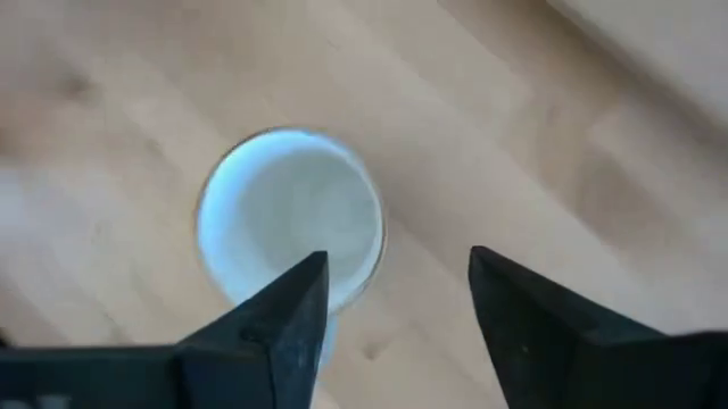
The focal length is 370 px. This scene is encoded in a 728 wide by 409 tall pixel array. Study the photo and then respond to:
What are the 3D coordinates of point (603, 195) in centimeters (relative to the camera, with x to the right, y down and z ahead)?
(17.0, -0.7, 26.1)

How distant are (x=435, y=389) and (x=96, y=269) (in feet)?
1.00

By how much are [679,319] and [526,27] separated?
0.23m

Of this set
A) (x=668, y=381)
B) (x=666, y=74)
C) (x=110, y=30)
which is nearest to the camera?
(x=668, y=381)

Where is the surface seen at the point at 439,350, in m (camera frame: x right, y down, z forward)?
(0.059, 0.111, 0.284)

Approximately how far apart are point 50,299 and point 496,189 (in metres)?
0.40

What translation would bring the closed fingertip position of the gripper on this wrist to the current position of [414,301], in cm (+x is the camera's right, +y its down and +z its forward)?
(2.9, 5.5, 17.5)

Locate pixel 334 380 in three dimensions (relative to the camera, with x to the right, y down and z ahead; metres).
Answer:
(-0.022, 0.140, 0.297)

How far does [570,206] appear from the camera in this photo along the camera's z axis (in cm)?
26.5

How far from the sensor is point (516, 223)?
271 mm

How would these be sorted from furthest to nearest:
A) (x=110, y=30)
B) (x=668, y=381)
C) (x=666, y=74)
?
(x=110, y=30) → (x=666, y=74) → (x=668, y=381)

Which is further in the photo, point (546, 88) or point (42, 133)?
point (42, 133)

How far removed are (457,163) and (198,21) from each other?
237 mm

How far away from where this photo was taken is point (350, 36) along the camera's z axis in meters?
0.28

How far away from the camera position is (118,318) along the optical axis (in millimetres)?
325

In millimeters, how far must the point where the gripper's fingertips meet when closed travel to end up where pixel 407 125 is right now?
188

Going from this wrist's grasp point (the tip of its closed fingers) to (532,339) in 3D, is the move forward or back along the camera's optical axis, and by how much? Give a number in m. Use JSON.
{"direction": "back", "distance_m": 0.036}

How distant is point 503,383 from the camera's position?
0.09 m

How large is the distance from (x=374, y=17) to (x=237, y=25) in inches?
4.34

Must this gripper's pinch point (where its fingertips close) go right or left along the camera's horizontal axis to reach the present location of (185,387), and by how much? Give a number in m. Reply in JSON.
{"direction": "left", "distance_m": 0.029}

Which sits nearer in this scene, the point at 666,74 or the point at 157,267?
the point at 666,74

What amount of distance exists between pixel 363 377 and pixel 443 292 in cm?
9.4

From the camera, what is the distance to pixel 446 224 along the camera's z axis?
0.28 meters

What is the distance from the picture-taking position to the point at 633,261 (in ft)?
0.85

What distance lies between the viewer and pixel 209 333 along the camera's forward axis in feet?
0.20

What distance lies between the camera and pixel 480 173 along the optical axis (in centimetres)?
27.2

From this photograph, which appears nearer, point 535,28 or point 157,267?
point 535,28
